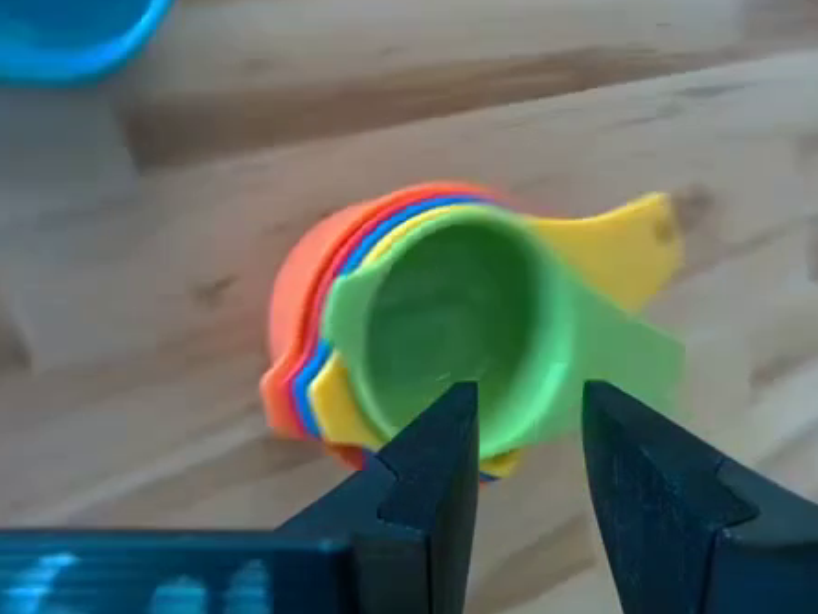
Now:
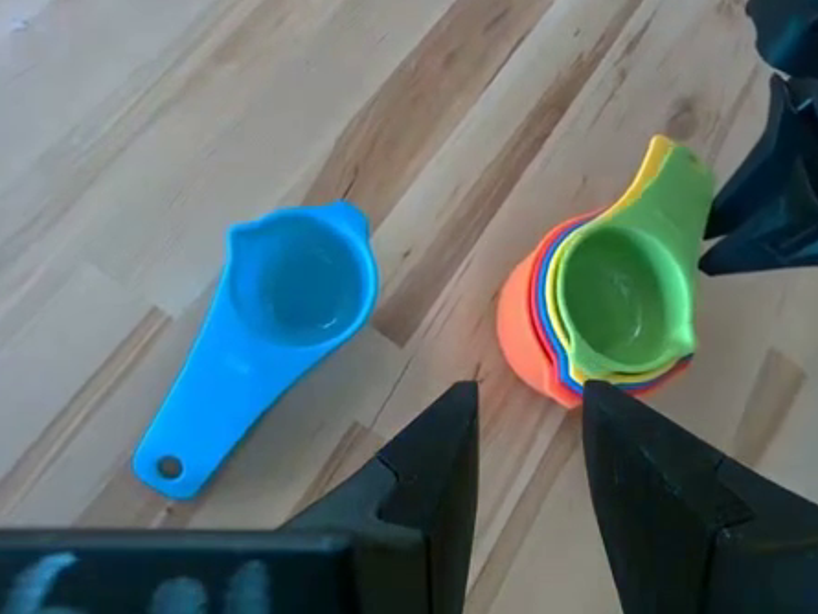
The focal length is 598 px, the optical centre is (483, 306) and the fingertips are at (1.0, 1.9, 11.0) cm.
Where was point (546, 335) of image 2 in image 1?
[319, 313]
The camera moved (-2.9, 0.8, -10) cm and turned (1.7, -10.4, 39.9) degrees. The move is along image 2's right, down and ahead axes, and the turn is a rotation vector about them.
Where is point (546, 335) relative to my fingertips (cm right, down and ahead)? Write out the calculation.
Match in image 1: (319, 313)
Lens distortion: small
Without the rotation = (319, 313) rotated by (-1.7, 10.4, -39.9) degrees = (470, 394)
Shift in x = 470 − 546 = -76 px
Pixels from centre = 470 − 483 = -13 px
Depth = (focal length × move right − pixels from centre × move ahead) / shift = (598 × (-2.9) − (-13) × (-10)) / (-76) = (-1734.2 − 130) / (-76) = -1864.2 / (-76) = 24.5 cm
Right of the camera = (x − centre x) × depth / focal length = (546 − 483) × 24.5 / 598 = 2.6 cm
Down from the camera = (y − centre y) × depth / focal length = (335 − 306) × 24.5 / 598 = 1.2 cm
Offset = (right, down, depth) − fingertips = (2.6, 1.2, 24.5) − (1.0, 1.9, 11.0) = (1.6, -0.7, 13.5) cm
Is that point where the fingertips would close? no
